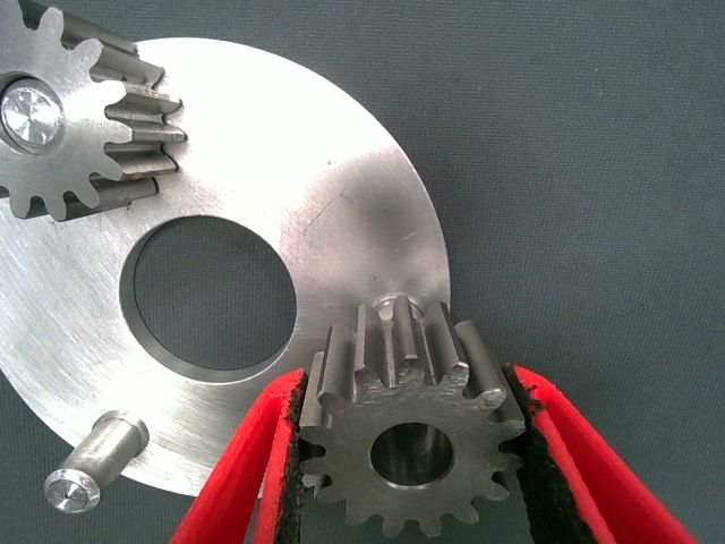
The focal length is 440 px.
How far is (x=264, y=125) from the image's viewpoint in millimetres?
112

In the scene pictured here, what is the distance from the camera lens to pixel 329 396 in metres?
0.08

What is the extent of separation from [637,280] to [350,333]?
0.305 ft

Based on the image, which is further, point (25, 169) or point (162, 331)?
point (162, 331)

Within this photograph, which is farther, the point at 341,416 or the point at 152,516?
the point at 152,516

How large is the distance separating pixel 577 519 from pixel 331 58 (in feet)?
0.37

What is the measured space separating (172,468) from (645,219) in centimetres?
16.5

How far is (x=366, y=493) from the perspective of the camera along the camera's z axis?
8.3cm

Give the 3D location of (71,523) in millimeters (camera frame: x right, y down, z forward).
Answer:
(-108, 88, 157)

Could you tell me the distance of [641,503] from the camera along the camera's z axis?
61 mm

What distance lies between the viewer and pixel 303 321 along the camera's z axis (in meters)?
0.13

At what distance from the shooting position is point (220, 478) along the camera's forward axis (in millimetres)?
67

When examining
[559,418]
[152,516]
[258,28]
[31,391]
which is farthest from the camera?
[152,516]

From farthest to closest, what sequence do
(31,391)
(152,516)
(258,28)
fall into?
(152,516) > (31,391) > (258,28)

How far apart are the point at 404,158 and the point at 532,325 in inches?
2.55

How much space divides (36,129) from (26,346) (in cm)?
7.3

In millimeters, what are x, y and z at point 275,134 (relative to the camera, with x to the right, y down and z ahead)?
(-24, -38, 112)

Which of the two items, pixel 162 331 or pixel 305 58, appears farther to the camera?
pixel 162 331

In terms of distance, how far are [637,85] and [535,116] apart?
0.092ft

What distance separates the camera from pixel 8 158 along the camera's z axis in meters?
0.09

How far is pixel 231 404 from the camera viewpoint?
135 millimetres

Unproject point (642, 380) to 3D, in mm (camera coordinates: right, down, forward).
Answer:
(89, 32, 140)

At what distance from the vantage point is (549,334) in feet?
0.44
